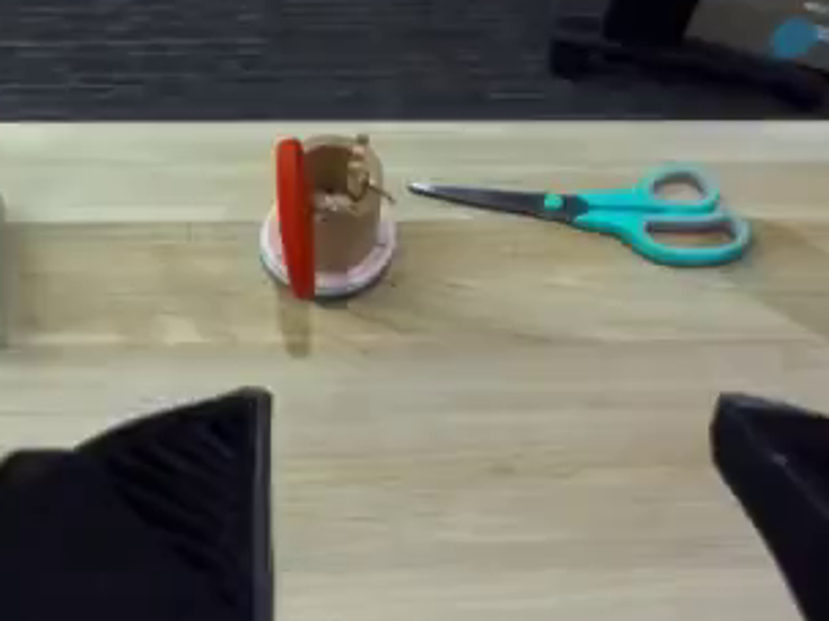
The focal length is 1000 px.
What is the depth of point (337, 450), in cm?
54.0
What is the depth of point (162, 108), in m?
1.927
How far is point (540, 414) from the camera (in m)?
0.553
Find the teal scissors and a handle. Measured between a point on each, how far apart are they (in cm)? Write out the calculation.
Teal scissors: pixel (638, 214), depth ≈ 61.8 cm
Handle: pixel (291, 154), depth ≈ 48.2 cm
Offset across the image ≈ 21.8 cm
Depth offset = 61.8 − 48.2 = 13.6 cm
Straight-line distance = √(offset across the image² + depth offset²) = √(21.8² + 13.6²) = 25.7 cm
